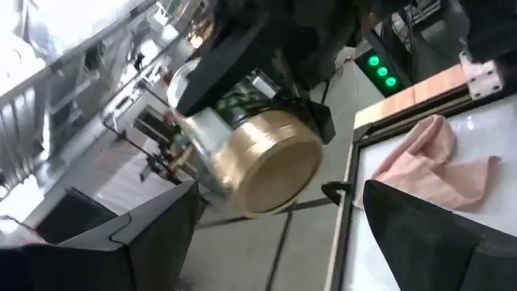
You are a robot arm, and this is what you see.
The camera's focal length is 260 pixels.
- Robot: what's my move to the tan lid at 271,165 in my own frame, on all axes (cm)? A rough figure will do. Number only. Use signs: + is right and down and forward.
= [0, 0, 2]
